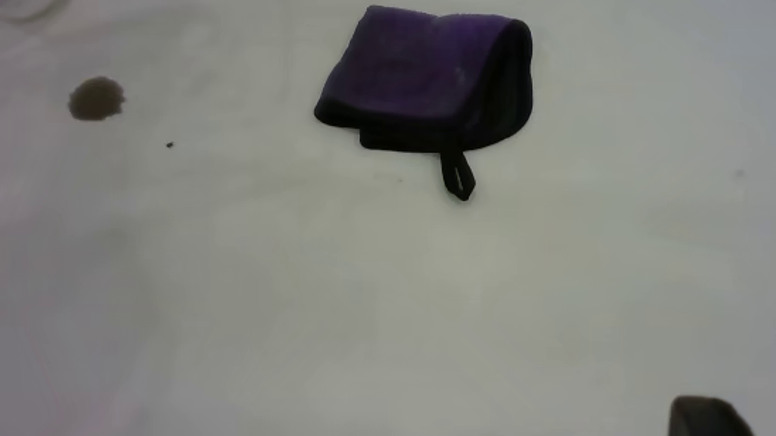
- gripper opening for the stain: 1.4 inches.
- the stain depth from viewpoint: 23.0 inches.
